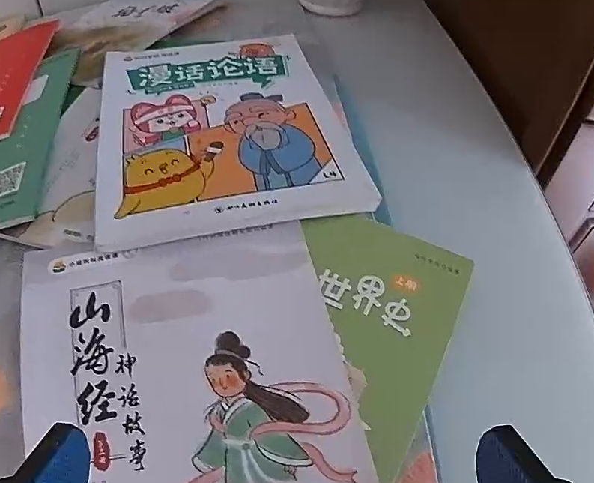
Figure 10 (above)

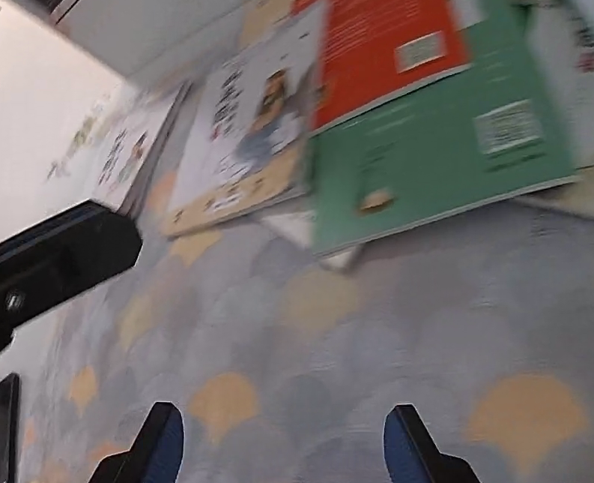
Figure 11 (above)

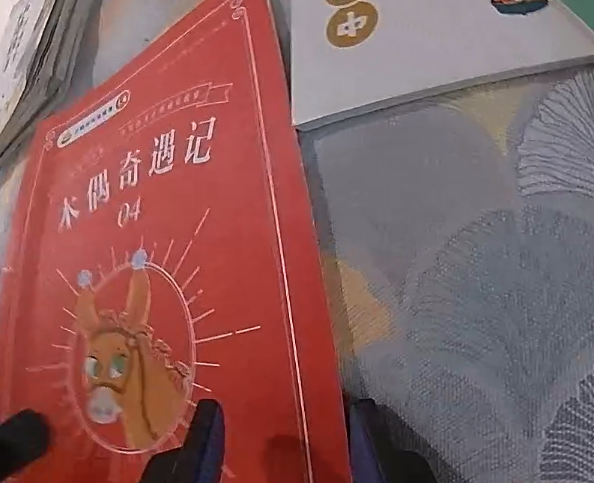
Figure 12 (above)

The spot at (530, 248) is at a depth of 9.9 cm.
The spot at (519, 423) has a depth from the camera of 9.2 cm.
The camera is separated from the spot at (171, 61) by 19.0 cm.
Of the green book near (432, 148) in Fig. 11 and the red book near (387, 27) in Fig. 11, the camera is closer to the green book.
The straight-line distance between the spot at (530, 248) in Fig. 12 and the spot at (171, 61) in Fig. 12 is 16.4 cm.
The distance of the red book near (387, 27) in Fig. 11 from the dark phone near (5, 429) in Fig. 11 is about 60.7 cm.
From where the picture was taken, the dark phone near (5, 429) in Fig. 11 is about 46.9 cm away.
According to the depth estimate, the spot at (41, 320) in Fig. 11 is 51.7 cm from the camera.
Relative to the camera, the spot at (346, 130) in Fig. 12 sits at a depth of 13.6 cm.
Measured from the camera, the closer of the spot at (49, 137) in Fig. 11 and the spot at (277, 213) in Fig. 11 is the spot at (277, 213) in Fig. 11.
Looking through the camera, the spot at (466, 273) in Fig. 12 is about 10.8 cm away.
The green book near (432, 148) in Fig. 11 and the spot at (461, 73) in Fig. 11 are 5.5 cm apart.
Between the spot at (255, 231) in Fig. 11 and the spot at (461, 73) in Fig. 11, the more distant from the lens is the spot at (255, 231) in Fig. 11.
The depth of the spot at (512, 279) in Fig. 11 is 20.8 cm.
